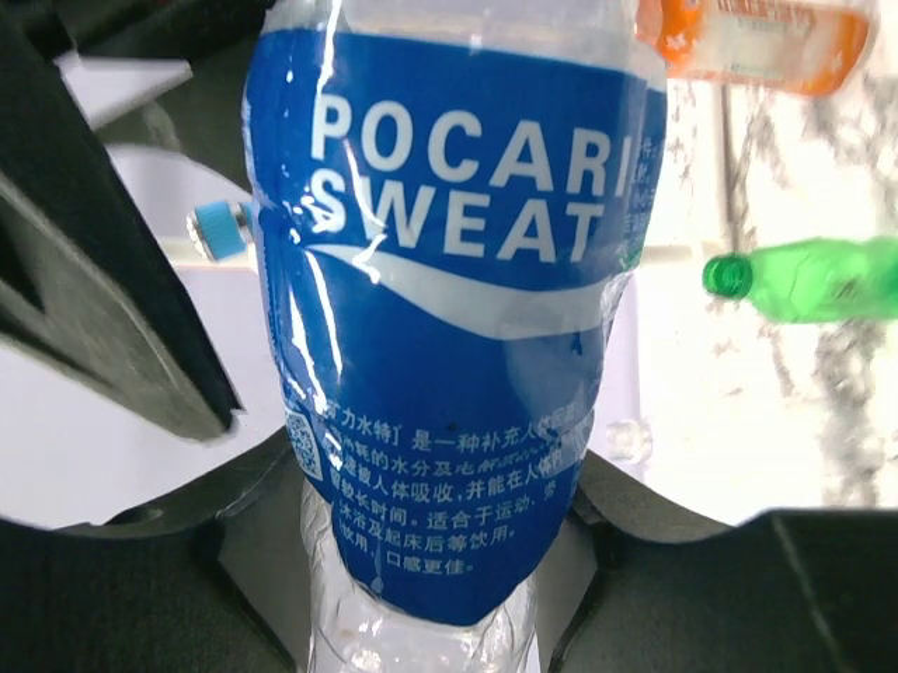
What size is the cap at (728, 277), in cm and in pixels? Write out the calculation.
Real size ≈ 2.8 cm
Endpoints: (728, 255), (728, 297)
Apparent size = 297 - 255 = 42 px
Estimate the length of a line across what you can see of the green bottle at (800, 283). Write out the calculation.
Real size ≈ 5.3 cm
Endpoints: (800, 242), (801, 322)
Apparent size = √((801 - 800)² + (322 - 242)²) = 80 px
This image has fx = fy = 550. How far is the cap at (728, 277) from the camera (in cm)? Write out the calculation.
Depth = focal length × real size / apparent size = 550 × 2.8 / 42 = 36.7 cm
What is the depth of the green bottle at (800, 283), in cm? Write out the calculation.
Depth = focal length × real size / apparent size = 550 × 5.3 / 80 = 36.4 cm
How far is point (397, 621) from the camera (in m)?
0.09
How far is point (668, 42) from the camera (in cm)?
39.4
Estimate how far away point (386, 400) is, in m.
0.07
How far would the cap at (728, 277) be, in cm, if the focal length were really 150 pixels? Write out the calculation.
Depth = focal length × real size / apparent size = 150 × 2.8 / 42 = 10.0 cm
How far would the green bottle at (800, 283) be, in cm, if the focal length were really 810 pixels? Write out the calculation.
Depth = focal length × real size / apparent size = 810 × 5.3 / 80 = 53.7 cm
